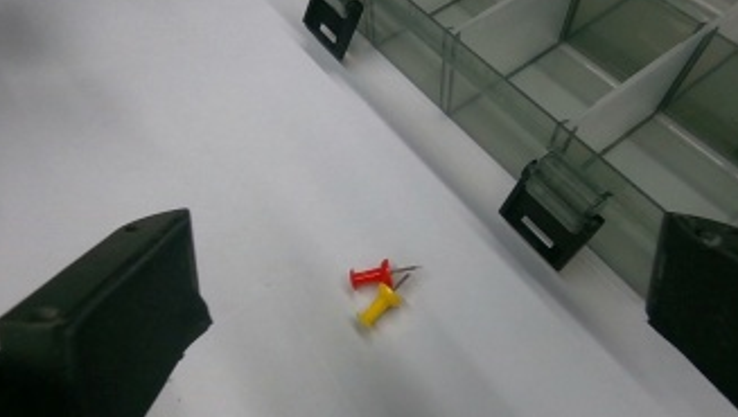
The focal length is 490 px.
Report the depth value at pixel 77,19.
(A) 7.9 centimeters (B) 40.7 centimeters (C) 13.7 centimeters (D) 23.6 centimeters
D
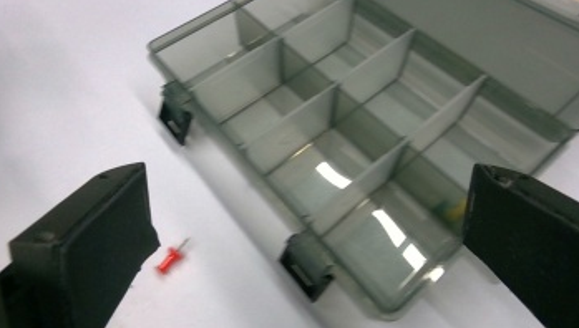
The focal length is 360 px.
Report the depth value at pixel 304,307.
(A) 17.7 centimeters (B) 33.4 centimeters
A
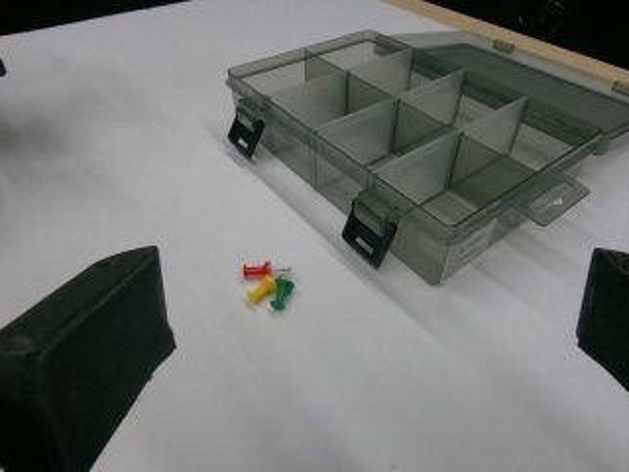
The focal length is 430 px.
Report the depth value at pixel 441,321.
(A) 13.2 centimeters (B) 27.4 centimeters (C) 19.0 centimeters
C
